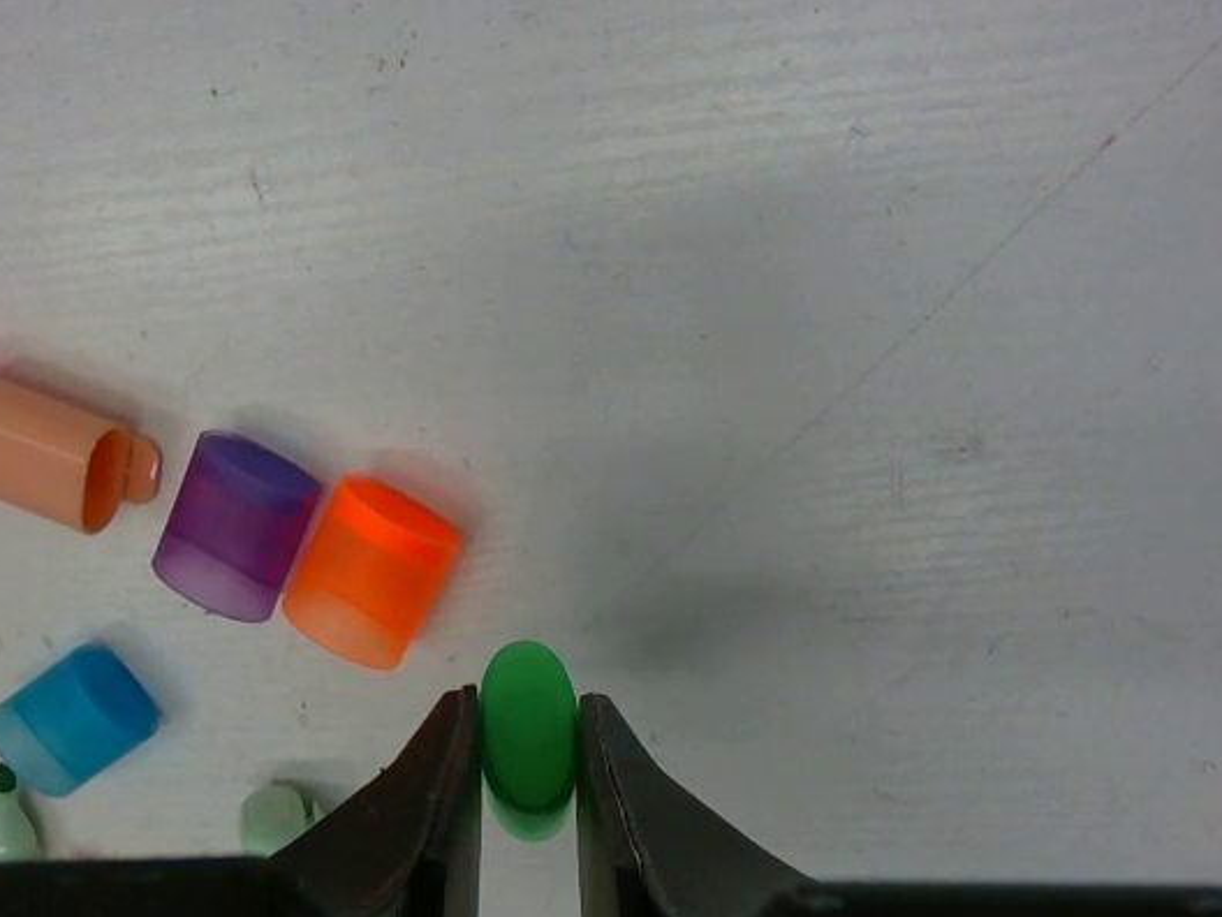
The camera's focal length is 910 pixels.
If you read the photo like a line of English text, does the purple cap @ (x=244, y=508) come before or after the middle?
before

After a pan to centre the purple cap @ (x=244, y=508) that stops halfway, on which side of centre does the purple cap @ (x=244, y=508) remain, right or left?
left

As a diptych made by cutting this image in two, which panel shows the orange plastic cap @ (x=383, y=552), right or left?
left

